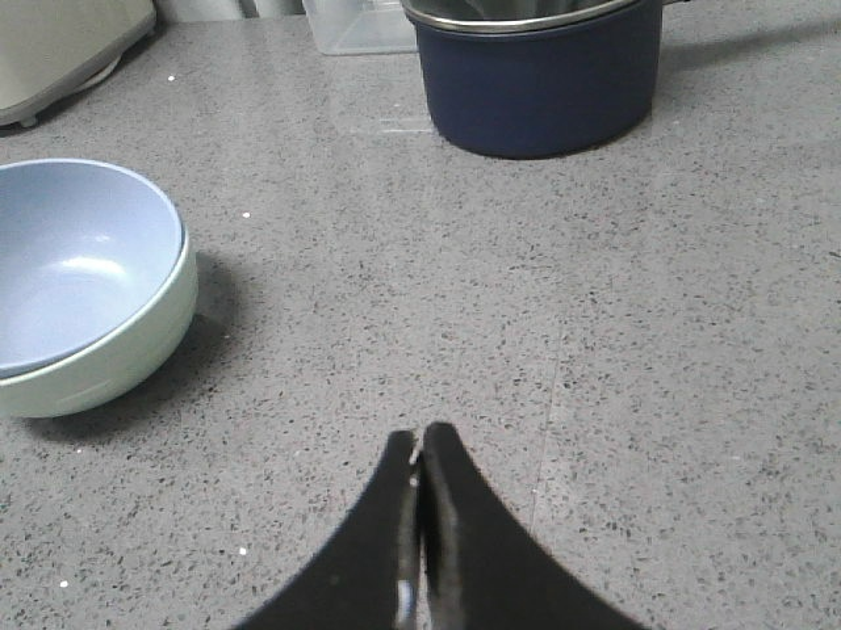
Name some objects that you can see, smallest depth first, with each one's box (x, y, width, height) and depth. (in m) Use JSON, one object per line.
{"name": "light green bowl", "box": [0, 230, 197, 187], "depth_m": 0.286}
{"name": "dark blue pot", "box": [413, 0, 249, 158], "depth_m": 0.397}

